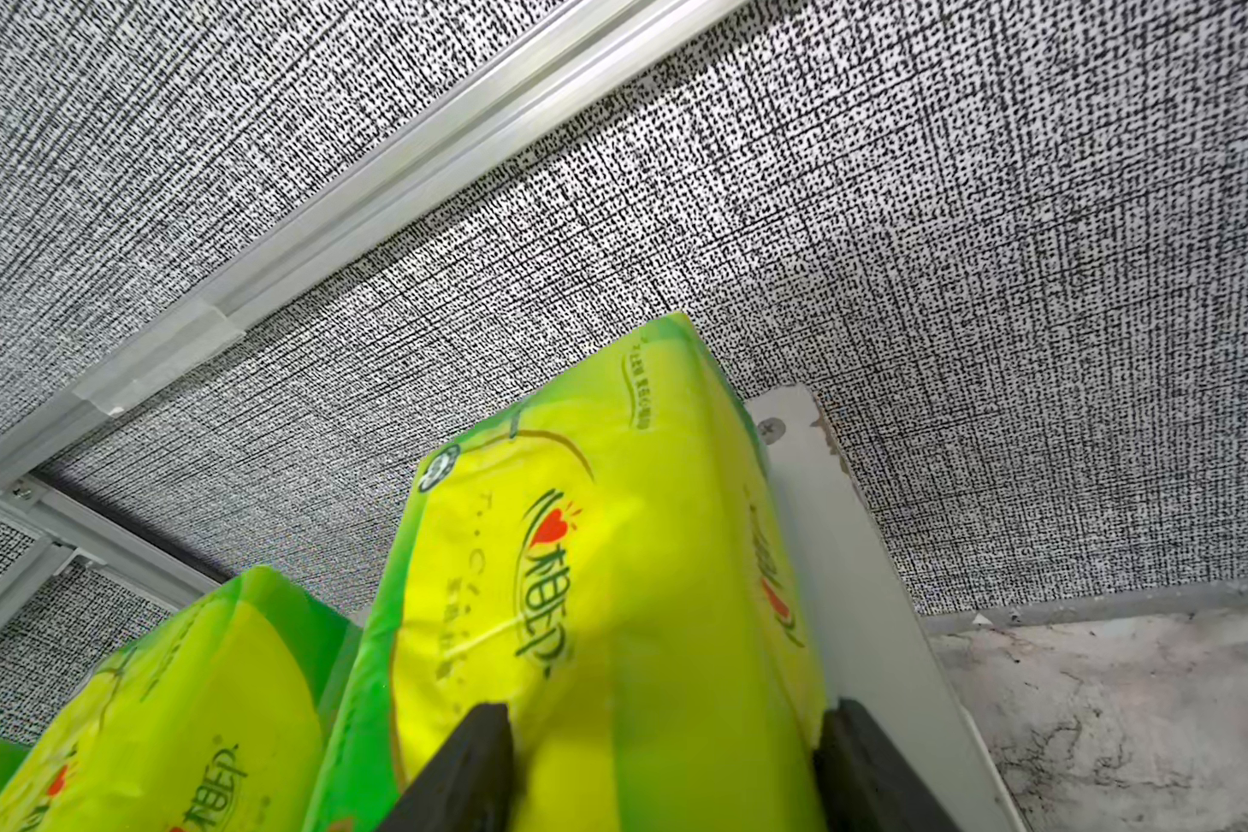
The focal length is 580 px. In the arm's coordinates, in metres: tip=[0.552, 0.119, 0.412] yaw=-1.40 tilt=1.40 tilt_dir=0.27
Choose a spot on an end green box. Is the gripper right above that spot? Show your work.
End green box: at (622, 581)
Going straight down, the gripper lands at: (668, 742)
Gap right in the image ≈ 0.002 m
Gap up in the image ≈ 0.016 m
Image right, in the arm's axes = (cos(yaw), sin(yaw)) = (cos(-1.40), sin(-1.40)) = (0.170, -0.985)
Image up, in the arm's axes = (-sin(yaw), cos(yaw)) = (0.985, 0.170)
Move = gap right × image right + gap up × image up = 0.002 × (0.170, -0.985) + 0.016 × (0.985, 0.170) = (0.016, 0.001) m
Goal = tip + move = (0.552, 0.119) + (0.016, 0.001) = (0.568, 0.120) m
Distance to move = √(0.016² + 0.001²) = 0.016 m
Lined up (within 0.02 m)? 0.016 < 0.02, so yes
